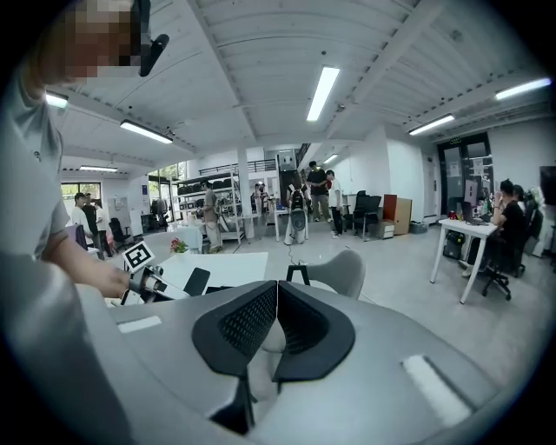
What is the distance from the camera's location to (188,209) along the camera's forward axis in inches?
133.21

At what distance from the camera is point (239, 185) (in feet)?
12.248

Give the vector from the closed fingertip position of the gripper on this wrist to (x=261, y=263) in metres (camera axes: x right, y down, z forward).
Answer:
(-0.082, 0.208, 0.587)

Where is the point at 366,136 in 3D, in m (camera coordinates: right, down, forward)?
(2.593, -2.342, 3.101)

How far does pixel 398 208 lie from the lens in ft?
8.034

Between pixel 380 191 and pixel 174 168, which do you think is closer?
pixel 380 191

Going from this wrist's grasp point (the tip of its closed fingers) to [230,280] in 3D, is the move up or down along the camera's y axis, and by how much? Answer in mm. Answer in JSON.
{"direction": "down", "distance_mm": 240}

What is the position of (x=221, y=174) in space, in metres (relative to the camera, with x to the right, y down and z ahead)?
(-1.474, -1.103, 3.210)

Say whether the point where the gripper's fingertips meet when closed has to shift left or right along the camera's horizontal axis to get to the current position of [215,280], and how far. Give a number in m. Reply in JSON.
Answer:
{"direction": "left", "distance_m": 0.286}

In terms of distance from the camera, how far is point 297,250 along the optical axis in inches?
103.58

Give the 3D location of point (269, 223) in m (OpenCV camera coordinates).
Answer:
(-0.262, 0.232, 4.045)

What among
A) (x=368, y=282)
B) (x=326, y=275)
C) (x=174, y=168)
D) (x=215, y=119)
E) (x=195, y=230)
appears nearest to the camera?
(x=326, y=275)

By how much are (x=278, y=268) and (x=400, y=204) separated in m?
3.127

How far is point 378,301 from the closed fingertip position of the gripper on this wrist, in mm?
1703

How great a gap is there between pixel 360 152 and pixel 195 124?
460.5cm

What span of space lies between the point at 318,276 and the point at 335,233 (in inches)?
109.57

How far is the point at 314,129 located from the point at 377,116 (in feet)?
5.380

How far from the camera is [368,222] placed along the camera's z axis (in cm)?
258.1

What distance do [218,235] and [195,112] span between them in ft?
8.965

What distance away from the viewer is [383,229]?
97.72 inches

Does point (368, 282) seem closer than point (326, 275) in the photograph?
No

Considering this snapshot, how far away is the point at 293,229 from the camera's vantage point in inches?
121.07

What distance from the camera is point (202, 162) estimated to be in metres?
4.598

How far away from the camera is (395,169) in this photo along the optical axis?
251.2 centimetres

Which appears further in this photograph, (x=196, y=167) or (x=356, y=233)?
(x=196, y=167)

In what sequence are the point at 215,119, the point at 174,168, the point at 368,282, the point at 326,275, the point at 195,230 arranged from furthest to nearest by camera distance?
the point at 174,168 → the point at 195,230 → the point at 215,119 → the point at 368,282 → the point at 326,275

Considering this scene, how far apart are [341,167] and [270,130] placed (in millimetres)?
3196
